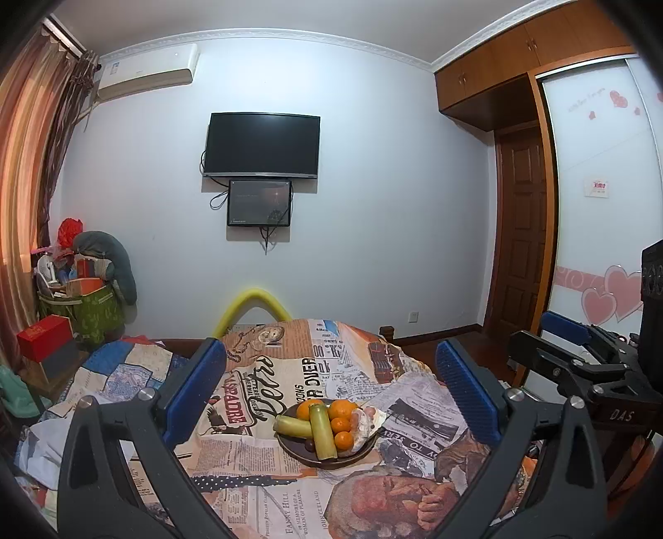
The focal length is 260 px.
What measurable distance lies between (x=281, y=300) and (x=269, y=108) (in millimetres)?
1332

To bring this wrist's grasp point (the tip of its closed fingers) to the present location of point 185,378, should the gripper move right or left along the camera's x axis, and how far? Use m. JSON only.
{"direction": "left", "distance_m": 0.054}

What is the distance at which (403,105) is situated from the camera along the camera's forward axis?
5.602 ft

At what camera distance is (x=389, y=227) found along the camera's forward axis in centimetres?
184.1

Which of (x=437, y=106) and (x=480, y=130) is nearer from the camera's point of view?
(x=437, y=106)

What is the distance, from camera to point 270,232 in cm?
161.1

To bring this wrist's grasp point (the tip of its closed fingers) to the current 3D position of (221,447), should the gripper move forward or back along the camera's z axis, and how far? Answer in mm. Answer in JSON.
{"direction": "forward", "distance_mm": 213}

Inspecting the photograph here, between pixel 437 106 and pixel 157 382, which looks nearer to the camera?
pixel 157 382

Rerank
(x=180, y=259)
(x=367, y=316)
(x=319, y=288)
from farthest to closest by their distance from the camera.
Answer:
(x=367, y=316), (x=319, y=288), (x=180, y=259)

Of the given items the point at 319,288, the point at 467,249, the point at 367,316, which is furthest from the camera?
the point at 467,249

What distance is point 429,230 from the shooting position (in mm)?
1947

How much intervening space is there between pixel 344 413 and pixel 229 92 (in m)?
1.906

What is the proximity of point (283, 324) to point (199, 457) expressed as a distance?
23.96 inches

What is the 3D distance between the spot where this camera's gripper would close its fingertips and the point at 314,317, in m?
1.699

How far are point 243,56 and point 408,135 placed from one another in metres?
1.428

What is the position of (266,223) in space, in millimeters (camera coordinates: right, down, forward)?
(-405, -271, 1518)

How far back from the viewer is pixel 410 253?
193.2 cm

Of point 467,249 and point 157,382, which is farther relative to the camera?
point 467,249

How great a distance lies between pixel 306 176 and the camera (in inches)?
60.73

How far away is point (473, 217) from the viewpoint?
207.3 centimetres

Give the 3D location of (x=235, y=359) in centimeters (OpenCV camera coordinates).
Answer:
(-31.3, 29.5, 74.4)

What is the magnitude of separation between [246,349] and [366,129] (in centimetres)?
164.4

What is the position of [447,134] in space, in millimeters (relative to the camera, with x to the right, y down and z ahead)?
(1008, -1166, 1859)

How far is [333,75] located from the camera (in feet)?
4.991

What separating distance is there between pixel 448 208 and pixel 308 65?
5.296ft

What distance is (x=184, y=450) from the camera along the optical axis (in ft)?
1.083

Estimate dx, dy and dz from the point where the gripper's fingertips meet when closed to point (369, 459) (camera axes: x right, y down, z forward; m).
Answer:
(0.066, 0.307, 0.228)
